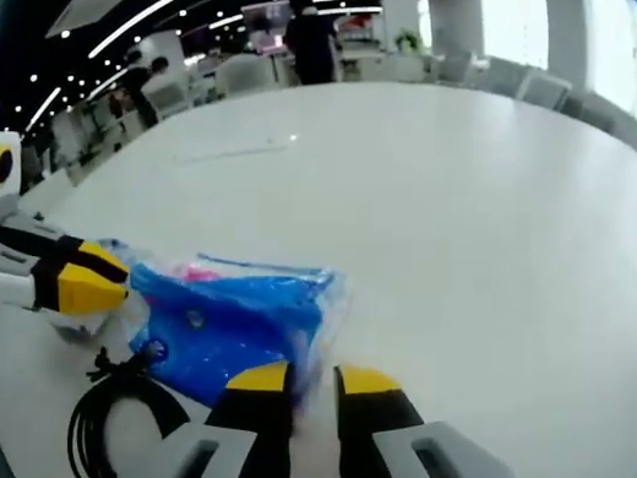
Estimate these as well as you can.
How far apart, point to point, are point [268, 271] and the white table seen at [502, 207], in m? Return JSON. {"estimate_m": 0.230}
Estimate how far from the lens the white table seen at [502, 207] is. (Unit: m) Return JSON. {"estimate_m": 0.212}
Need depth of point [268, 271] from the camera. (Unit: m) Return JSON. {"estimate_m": 0.191}
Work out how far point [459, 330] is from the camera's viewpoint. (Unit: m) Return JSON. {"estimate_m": 0.134}
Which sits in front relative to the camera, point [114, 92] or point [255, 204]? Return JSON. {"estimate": "point [255, 204]"}
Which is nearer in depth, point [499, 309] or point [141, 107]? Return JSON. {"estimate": "point [499, 309]"}
